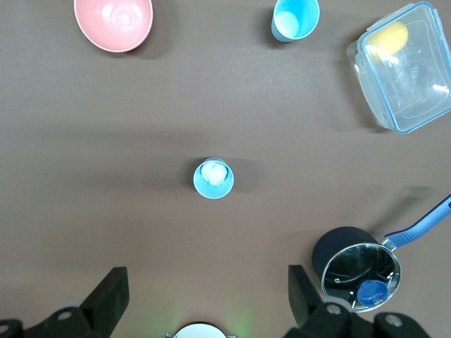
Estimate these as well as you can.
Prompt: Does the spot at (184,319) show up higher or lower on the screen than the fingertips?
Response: The spot at (184,319) is lower in the frame.

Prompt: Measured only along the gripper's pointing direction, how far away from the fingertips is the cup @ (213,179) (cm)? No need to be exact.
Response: The forward distance from the fingertips along the tool axis to the cup @ (213,179) is 42 centimeters.

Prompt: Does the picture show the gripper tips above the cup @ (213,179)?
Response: No.

